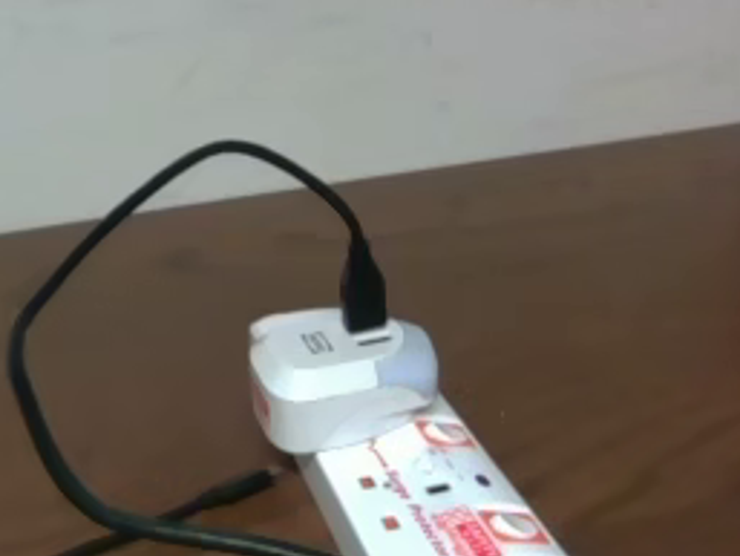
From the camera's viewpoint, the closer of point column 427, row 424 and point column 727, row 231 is point column 427, row 424.
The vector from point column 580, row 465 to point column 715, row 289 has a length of 169 mm.
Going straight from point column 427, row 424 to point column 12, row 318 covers 250 mm.
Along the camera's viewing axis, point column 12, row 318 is 480 mm out.
